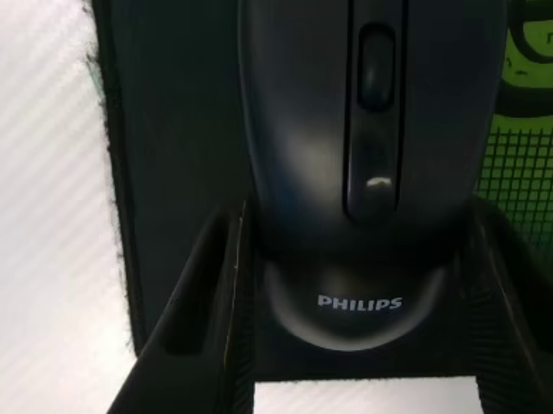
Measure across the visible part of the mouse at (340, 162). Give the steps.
Physical span: about 5.1 cm
Edge pixels: (251, 162), (481, 162)
Span in the image = 481 - 251 = 230 px
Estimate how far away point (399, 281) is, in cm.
10.8
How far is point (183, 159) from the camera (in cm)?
13.7
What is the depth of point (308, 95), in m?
0.09
